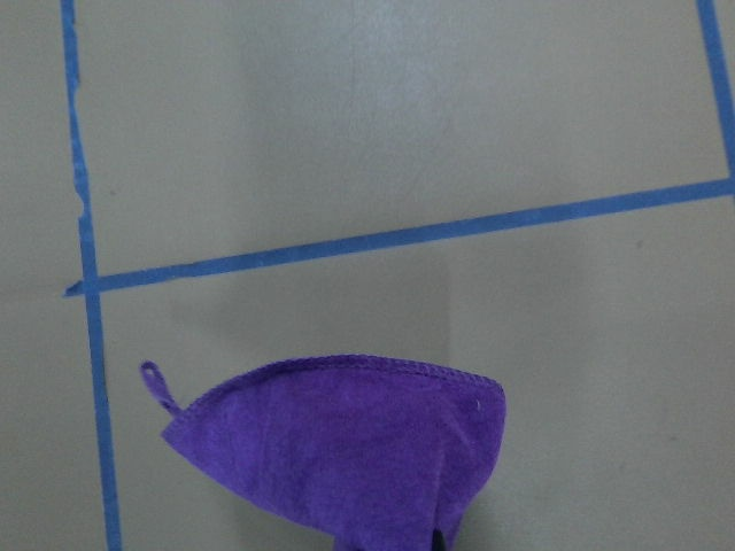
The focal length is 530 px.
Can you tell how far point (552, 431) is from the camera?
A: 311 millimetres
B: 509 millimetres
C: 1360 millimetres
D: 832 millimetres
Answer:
A: 311 millimetres
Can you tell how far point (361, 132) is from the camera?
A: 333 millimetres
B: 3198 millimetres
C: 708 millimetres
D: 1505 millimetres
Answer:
A: 333 millimetres
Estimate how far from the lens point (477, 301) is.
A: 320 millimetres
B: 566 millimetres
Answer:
A: 320 millimetres
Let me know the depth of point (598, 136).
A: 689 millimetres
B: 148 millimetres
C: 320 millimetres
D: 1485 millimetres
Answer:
C: 320 millimetres
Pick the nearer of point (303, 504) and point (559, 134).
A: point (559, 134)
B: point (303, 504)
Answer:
B: point (303, 504)
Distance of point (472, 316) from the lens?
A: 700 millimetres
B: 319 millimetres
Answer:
B: 319 millimetres
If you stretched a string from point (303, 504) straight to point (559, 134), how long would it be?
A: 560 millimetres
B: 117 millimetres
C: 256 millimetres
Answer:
C: 256 millimetres
